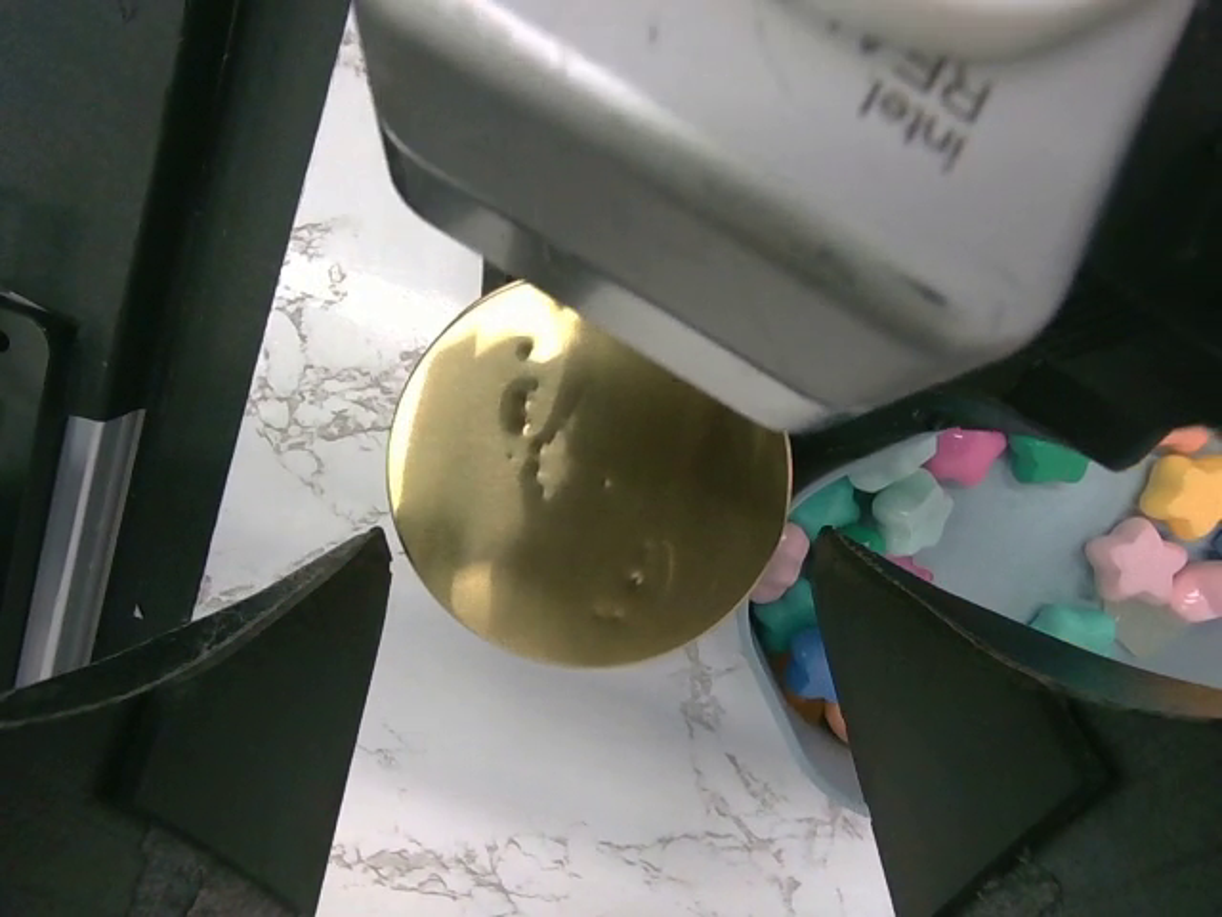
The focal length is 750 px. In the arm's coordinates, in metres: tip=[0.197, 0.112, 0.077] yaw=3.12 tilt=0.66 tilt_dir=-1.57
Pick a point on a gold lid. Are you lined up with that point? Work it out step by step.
Gold lid: pixel (592, 511)
Going straight down, the gripper lands at: (598, 557)
Offset right in the picture: about -0.001 m
Offset up in the picture: about 0.010 m
Picture right, in the arm's axes = (cos(yaw), sin(yaw)) = (cos(3.12), sin(3.12)) = (-1.000, 0.022)
Picture up, in the arm's axes = (-sin(yaw), cos(yaw)) = (-0.022, -1.000)
Move = offset right * picture right + offset up * picture up = -0.001 * (-1.000, 0.022) + 0.010 * (-0.022, -1.000) = (0.001, -0.010) m
New position = tip + move = (0.197, 0.112) + (0.001, -0.010) = (0.198, 0.102) m
Length of the move = sqrt(0.001^2 + (-0.010)^2) = 0.010 m
Lined up (within 0.02 m)? 0.010 < 0.02, so yes
